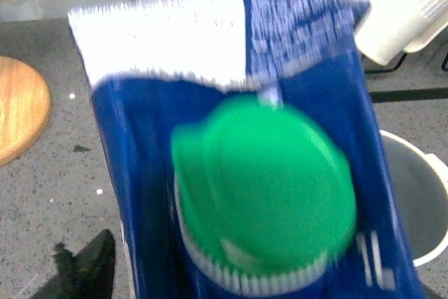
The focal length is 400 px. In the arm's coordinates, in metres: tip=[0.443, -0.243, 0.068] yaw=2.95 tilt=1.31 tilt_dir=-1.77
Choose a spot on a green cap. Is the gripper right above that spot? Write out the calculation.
Green cap: pixel (266, 189)
Spot straight below the gripper: (226, 244)
Error right in the image ≈ 0.001 m
Error up in the image ≈ -0.015 m (as if seen from straight overhead; perspective puts the point's pixel above the landing spot)
Image right, in the arm's axes = (cos(yaw), sin(yaw)) = (cos(2.95), sin(2.95)) = (-0.982, 0.190)
Image up, in the arm's axes = (-sin(yaw), cos(yaw)) = (-0.190, -0.982)
Move = error right × image right + error up × image up = 0.001 × (-0.982, 0.190) + (-0.015) × (-0.190, -0.982) = (0.002, 0.015) m
Goal = tip + move = (0.443, -0.243) + (0.002, 0.015) = (0.445, -0.228) m
Distance to move = √(0.002² + 0.015²) = 0.015 m
Lined up (within 0.02 m)? 0.015 < 0.02, so yes
